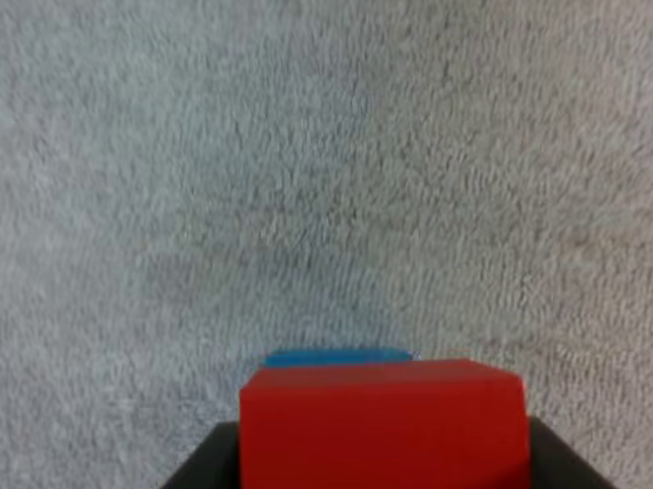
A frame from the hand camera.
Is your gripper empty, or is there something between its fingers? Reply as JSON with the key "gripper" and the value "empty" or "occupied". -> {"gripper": "occupied"}
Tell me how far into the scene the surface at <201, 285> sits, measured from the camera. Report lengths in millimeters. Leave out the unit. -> 231
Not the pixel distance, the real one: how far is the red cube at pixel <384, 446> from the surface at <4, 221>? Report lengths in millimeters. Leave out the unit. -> 177
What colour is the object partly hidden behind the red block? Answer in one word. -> Blue
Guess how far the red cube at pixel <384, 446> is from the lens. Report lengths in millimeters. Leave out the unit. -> 98
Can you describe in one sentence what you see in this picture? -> A red block sits between dark gripper fingers at the bottom of the view, with a bit of something blue showing behind it, above a fuzzy grey surface.
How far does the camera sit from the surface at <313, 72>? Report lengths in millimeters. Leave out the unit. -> 241
